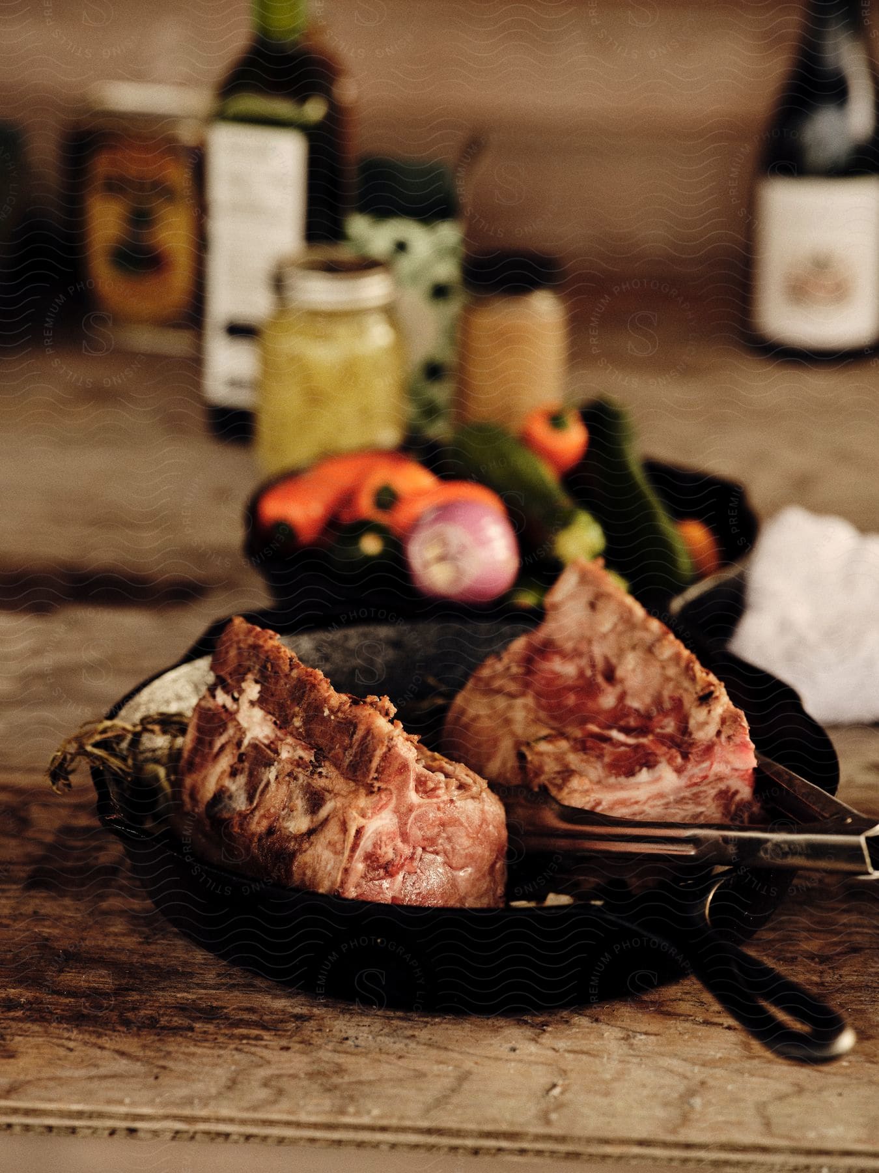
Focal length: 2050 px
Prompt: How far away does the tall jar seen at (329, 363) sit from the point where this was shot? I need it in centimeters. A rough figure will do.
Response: 125 centimeters

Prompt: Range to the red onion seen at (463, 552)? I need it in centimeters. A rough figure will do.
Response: 107 centimeters

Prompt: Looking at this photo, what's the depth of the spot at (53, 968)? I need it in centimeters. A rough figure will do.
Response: 86 centimeters

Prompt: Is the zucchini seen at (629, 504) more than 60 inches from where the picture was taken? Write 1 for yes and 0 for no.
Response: 0

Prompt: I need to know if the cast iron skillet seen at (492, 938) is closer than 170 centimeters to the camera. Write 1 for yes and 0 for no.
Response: 1

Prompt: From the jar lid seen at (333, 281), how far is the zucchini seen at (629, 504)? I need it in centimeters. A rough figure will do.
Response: 23 centimeters

